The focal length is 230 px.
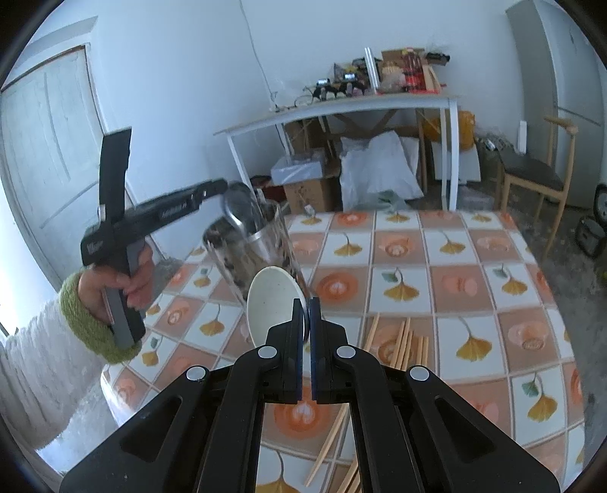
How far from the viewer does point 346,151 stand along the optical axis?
4.264 ft

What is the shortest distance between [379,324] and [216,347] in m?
0.244

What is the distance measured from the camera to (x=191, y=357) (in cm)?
30.5

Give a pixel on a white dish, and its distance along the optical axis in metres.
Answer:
[271,300], 0.143 metres

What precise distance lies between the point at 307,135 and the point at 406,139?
766mm

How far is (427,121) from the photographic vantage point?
1.340 metres

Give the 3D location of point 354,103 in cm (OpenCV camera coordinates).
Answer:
(16.9, -56.3, 76.5)

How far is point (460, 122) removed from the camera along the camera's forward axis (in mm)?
1232

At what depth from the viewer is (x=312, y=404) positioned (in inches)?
8.73

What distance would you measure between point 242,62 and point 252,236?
7.928ft

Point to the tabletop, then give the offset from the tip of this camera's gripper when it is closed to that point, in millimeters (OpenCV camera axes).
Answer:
(474, 266), offset (271, -9, 187)

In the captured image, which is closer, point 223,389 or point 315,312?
point 223,389

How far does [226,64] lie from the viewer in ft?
5.042

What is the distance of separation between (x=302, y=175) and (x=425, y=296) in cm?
107.8

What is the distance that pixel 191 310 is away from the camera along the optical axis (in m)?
0.391

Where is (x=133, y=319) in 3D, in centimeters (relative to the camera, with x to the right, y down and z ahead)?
(-18.4, 7.4, 18.4)

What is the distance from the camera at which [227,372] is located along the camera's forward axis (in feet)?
0.233

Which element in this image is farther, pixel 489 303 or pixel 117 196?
pixel 489 303

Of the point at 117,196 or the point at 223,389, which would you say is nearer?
the point at 223,389
